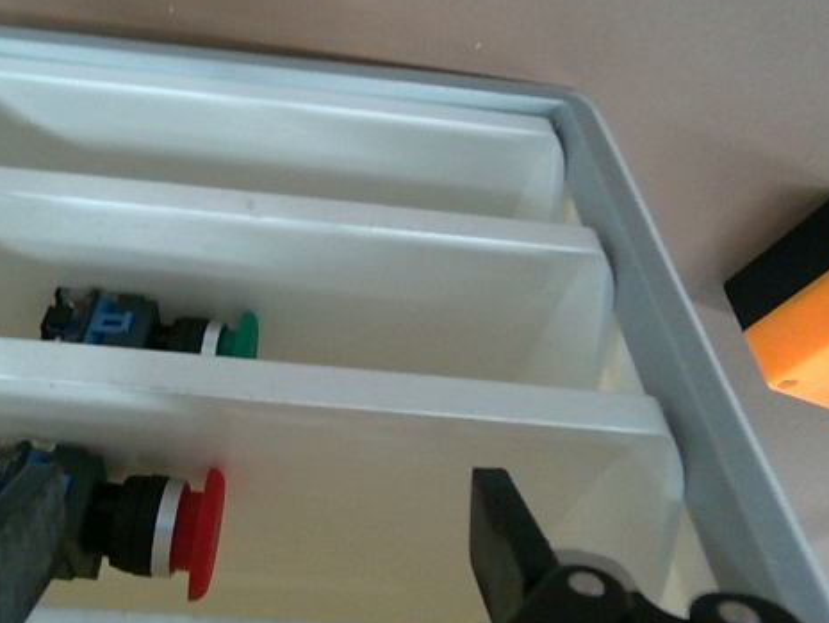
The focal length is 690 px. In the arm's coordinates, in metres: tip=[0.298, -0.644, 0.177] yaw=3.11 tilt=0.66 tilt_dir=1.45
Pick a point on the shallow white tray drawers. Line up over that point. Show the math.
Shallow white tray drawers: pixel (238, 257)
Spot straight below the gripper: (280, 399)
Error right in the image ≈ -0.022 m
Error up in the image ≈ -0.013 m (as if seen from straight overhead; perspective puts the point's pixel above the landing spot)
Image right, in the arm's axes = (cos(yaw), sin(yaw)) = (cos(3.11), sin(3.11)) = (-1.000, 0.032)
Image up, in the arm's axes = (-sin(yaw), cos(yaw)) = (-0.032, -1.000)
Move = error right × image right + error up × image up = -0.022 × (-1.000, 0.032) + (-0.013) × (-0.032, -1.000) = (0.022, 0.012) m
Target = tip + move = (0.298, -0.644) + (0.022, 0.012) = (0.320, -0.632) m
Distance to move = √(0.022² + 0.012²) = 0.025 m
Already lined up (within 0.02 m)? 0.025 ≥ 0.02, so no
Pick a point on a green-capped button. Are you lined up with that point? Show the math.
Green-capped button: pixel (157, 332)
Spot straight below the gripper: (280, 399)
Error right in the image ≈ -0.054 m
Error up in the image ≈ -0.043 m (as if seen from straight overhead; perspective puts the point's pixel above the landing spot)
Image right, in the arm's axes = (cos(yaw), sin(yaw)) = (cos(3.11), sin(3.11)) = (-1.000, 0.032)
Image up, in the arm's axes = (-sin(yaw), cos(yaw)) = (-0.032, -1.000)
Move = error right × image right + error up × image up = -0.054 × (-1.000, 0.032) + (-0.043) × (-0.032, -1.000) = (0.055, 0.041) m
Target = tip + move = (0.298, -0.644) + (0.055, 0.041) = (0.353, -0.603) m
Distance to move = √(0.055² + 0.041²) = 0.069 m
Lined up (within 0.02 m)? 0.069 ≥ 0.02, so no
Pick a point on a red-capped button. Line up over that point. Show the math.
Red-capped button: pixel (111, 520)
Spot straight below the gripper: (280, 399)
Error right in the image ≈ -0.051 m
Error up in the image ≈ -0.041 m
Image right, in the arm's axes = (cos(yaw), sin(yaw)) = (cos(3.11), sin(3.11)) = (-1.000, 0.032)
Image up, in the arm's axes = (-sin(yaw), cos(yaw)) = (-0.032, -1.000)
Move = error right × image right + error up × image up = -0.051 × (-1.000, 0.032) + (-0.041) × (-0.032, -1.000) = (0.052, 0.039) m
Target = tip + move = (0.298, -0.644) + (0.052, 0.039) = (0.350, -0.605) m
Distance to move = √(0.052² + 0.039²) = 0.065 m
Already lined up (within 0.02 m)? 0.065 ≥ 0.02, so no
